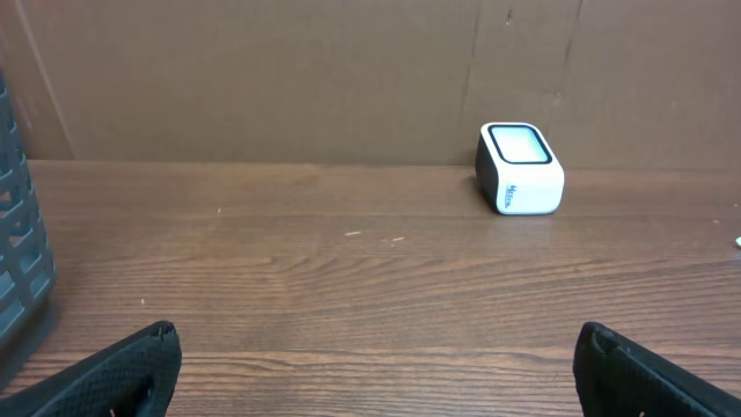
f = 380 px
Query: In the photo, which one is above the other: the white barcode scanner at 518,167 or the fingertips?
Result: the white barcode scanner at 518,167
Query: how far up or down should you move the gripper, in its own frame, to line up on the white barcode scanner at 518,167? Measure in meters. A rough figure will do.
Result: down: 0.09 meters
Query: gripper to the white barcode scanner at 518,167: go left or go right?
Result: right
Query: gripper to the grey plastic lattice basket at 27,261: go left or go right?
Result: left
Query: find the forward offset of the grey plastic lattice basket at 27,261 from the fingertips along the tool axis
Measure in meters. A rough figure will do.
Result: 0.15 meters
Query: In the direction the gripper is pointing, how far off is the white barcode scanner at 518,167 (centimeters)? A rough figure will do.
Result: 38 centimeters
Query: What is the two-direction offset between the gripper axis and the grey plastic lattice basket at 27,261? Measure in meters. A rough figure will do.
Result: left: 0.25 meters, down: 0.08 meters
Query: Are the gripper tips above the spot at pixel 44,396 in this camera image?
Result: yes
